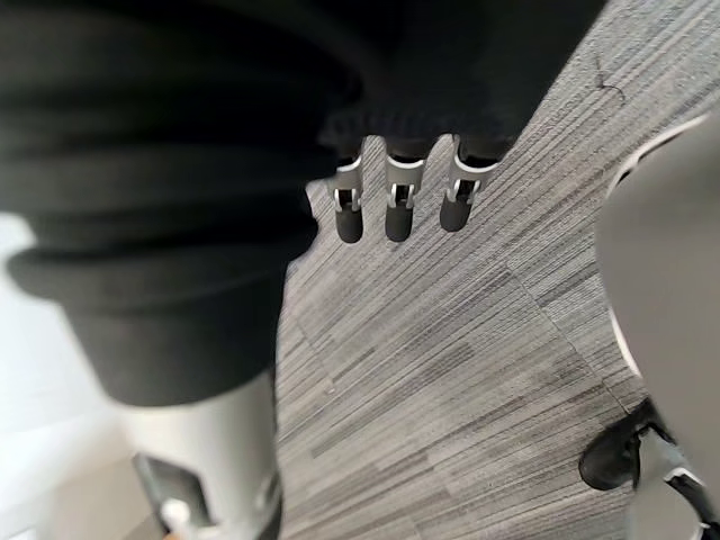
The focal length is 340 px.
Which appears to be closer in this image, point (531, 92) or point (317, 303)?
point (531, 92)

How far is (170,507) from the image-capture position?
73 millimetres

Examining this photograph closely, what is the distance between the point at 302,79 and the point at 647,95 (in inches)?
23.63

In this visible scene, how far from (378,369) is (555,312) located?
347 mm

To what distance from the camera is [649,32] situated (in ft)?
1.412

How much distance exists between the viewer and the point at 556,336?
1.768ft

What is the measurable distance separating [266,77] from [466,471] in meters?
0.741

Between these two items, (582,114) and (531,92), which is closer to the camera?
(531,92)

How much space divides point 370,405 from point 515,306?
366mm

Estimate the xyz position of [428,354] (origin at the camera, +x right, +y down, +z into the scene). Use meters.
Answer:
(0.148, 0.137, 0.654)

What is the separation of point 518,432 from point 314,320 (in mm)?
457

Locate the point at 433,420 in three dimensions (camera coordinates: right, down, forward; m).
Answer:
(0.160, 0.266, 0.662)

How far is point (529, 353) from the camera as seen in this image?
563 mm

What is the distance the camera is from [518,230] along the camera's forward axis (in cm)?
54.9

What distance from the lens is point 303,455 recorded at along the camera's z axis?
2.829 ft

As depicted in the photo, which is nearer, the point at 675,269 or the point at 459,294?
the point at 675,269

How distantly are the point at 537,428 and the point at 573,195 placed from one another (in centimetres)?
37.8

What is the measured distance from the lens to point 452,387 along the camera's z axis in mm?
636

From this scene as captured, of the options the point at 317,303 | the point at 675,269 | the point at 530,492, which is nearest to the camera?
the point at 675,269

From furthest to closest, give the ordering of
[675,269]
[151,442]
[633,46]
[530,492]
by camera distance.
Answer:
[530,492] > [633,46] > [675,269] > [151,442]

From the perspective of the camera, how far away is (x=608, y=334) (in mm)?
501

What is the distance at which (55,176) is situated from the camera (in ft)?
0.147

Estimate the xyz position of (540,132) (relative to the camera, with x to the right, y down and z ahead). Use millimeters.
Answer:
(284, -227, 509)
